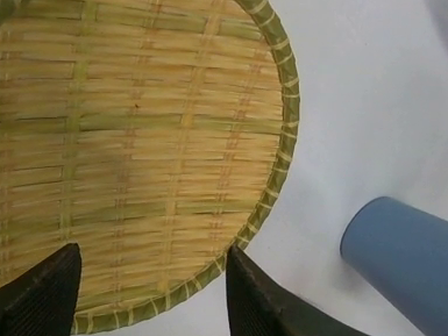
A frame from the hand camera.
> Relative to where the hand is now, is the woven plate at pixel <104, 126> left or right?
left
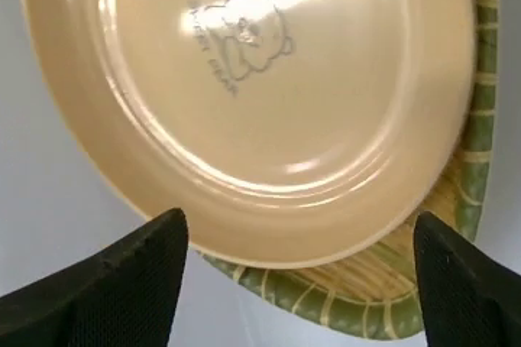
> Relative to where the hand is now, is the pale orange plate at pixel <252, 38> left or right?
left
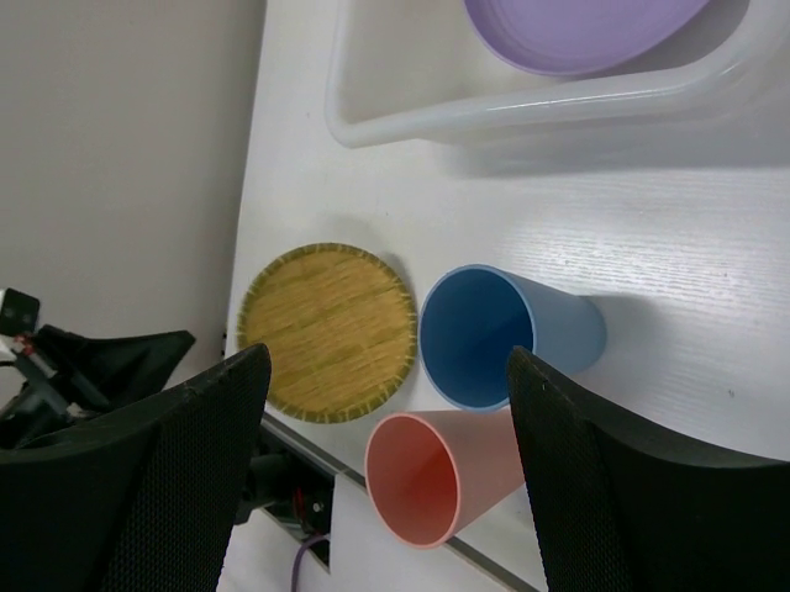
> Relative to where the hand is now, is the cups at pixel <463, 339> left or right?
right
